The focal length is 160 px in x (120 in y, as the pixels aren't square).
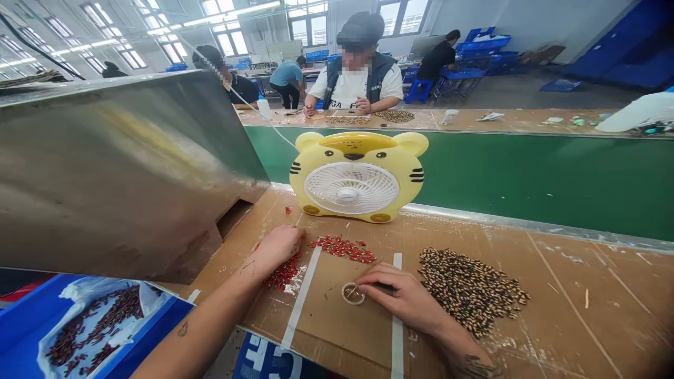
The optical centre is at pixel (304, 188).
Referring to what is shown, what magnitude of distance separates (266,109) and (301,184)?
98.8 centimetres

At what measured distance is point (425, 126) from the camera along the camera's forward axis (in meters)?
0.836

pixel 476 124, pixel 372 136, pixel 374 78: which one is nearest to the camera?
pixel 372 136

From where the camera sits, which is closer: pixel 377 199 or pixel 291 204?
pixel 377 199

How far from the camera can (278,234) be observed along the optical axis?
324mm

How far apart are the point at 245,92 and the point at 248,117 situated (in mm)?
476

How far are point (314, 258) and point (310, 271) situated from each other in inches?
1.31

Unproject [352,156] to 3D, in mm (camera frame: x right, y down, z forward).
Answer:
(78, -69, 270)

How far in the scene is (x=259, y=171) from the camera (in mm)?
496

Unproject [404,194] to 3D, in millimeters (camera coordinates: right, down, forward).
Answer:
(191, 16, 316)

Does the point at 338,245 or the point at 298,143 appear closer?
the point at 298,143

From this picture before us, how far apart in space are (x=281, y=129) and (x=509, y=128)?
116.9 cm

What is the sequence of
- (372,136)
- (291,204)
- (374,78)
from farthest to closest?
1. (374,78)
2. (291,204)
3. (372,136)

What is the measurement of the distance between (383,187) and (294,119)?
100.6cm

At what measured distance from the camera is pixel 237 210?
1.646 feet

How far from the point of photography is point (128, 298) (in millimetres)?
540

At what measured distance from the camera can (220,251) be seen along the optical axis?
40.7cm

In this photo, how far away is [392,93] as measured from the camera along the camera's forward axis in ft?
3.462

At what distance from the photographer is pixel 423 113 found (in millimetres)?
964

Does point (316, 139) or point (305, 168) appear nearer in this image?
point (316, 139)

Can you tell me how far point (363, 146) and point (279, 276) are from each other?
0.366 meters

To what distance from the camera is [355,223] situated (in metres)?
0.431

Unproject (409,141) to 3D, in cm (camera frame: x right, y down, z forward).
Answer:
(15.4, -9.2, 24.4)
